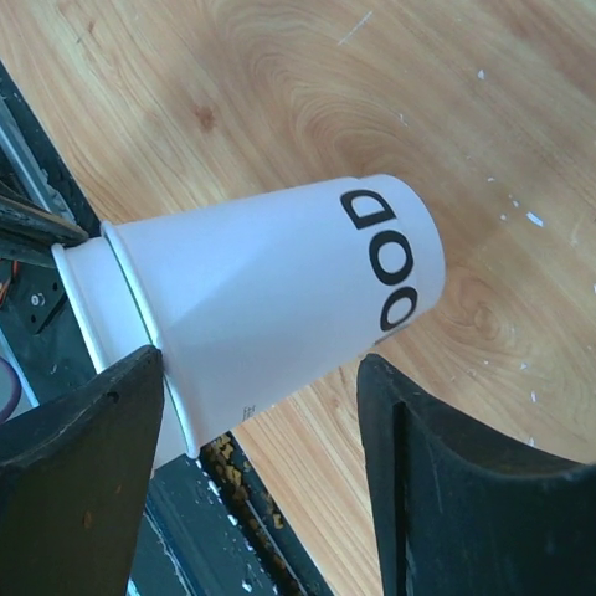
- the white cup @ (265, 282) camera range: 0.165 metres
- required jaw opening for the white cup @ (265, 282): 0.067 metres
